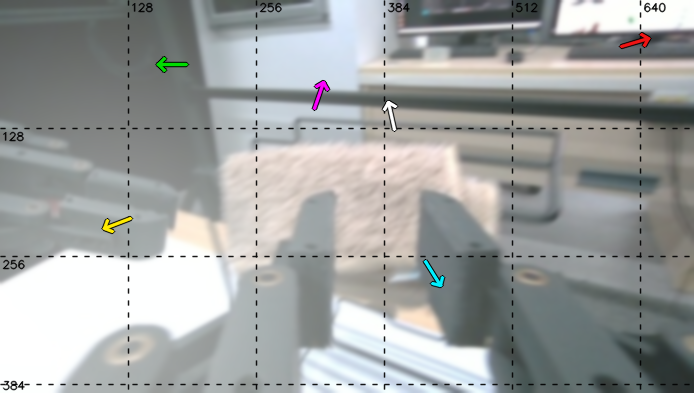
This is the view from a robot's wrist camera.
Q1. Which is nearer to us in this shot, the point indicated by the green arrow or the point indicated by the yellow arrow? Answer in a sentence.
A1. That would be the point indicated by the yellow arrow.

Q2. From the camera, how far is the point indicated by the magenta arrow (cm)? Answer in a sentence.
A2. It's roughly 148.8 cm from the lens.

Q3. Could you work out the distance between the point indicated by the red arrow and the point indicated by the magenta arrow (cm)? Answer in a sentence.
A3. It's about 116.8 cm.

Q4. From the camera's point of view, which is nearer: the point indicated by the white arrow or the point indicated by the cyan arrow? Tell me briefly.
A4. Should be the point indicated by the cyan arrow.

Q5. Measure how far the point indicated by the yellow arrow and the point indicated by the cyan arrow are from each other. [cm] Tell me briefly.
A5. 14.3 cm

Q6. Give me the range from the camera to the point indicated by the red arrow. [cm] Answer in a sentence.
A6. It's about 120.9 cm away.

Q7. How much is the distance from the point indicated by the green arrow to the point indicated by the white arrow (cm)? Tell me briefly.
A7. About 101.2 cm.

